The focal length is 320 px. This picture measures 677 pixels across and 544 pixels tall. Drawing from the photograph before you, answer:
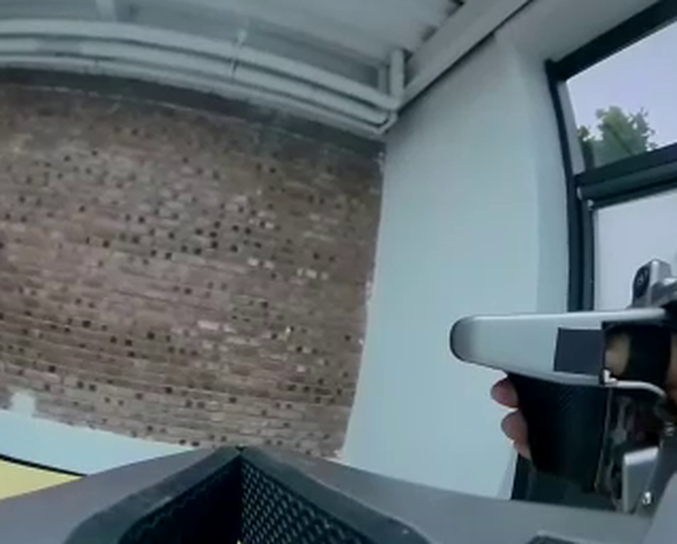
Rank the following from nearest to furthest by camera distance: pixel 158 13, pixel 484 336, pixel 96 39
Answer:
1. pixel 484 336
2. pixel 96 39
3. pixel 158 13

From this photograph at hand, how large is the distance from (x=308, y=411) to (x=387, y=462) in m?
0.55

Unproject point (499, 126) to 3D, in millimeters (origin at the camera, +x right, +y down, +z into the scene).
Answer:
(750, -642, 1412)

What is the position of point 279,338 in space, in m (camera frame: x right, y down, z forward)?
(-0.334, 0.391, 1.824)

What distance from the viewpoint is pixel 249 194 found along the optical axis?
1.82 m

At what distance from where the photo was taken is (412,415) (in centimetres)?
156.3

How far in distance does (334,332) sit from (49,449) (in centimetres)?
183.8

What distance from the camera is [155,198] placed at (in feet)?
5.11

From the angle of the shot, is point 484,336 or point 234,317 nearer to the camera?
point 484,336

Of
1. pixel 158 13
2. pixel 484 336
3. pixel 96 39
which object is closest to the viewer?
pixel 484 336

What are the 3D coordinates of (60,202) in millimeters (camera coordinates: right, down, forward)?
(-1471, -415, 1295)

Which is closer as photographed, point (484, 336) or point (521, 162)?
point (484, 336)

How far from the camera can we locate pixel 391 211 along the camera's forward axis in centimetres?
210.8

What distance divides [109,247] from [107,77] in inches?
43.60

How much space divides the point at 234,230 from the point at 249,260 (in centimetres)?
19.3

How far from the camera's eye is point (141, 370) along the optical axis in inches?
56.67

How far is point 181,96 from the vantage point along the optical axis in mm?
1672

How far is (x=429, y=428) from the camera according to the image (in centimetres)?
144.0

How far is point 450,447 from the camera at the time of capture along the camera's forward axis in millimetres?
1304

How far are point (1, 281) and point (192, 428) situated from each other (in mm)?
1385

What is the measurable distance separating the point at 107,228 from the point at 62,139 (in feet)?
2.08

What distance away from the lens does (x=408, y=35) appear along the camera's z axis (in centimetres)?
171.9

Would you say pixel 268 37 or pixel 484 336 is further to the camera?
pixel 268 37
